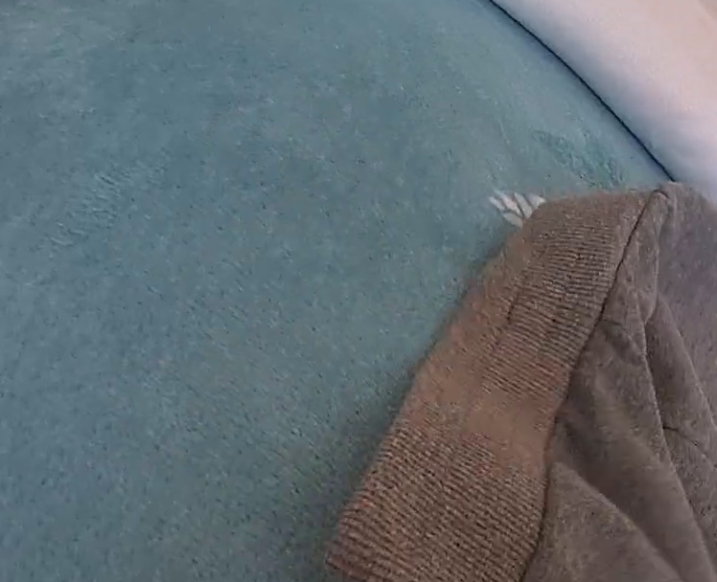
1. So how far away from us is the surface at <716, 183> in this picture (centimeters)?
30.9 cm
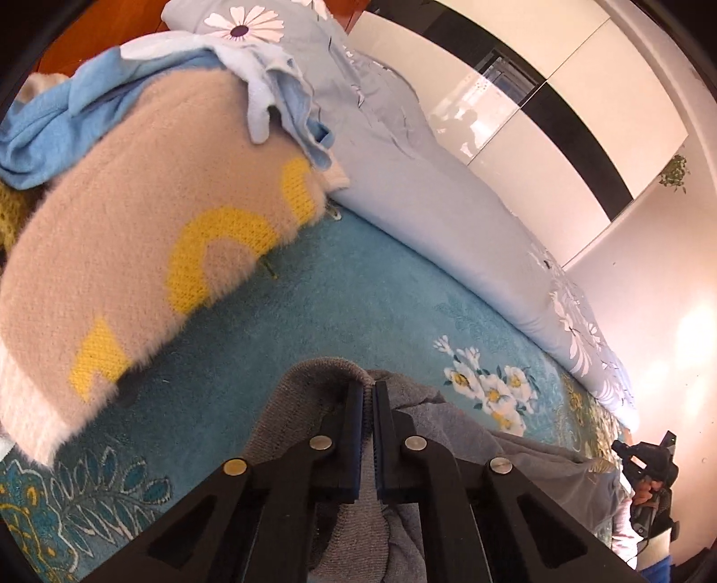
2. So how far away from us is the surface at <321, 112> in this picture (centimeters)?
37.9 cm
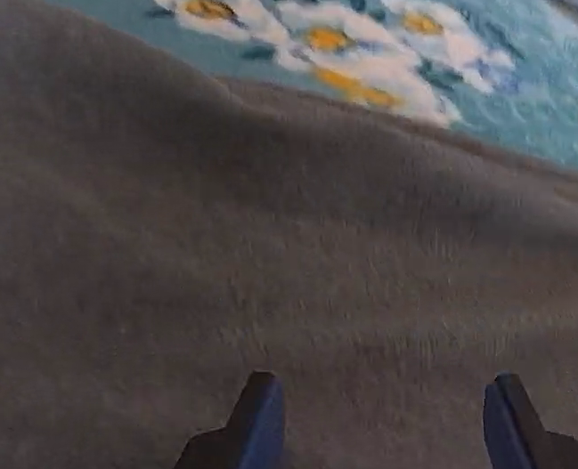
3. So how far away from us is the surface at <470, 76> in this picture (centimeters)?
30.4 cm
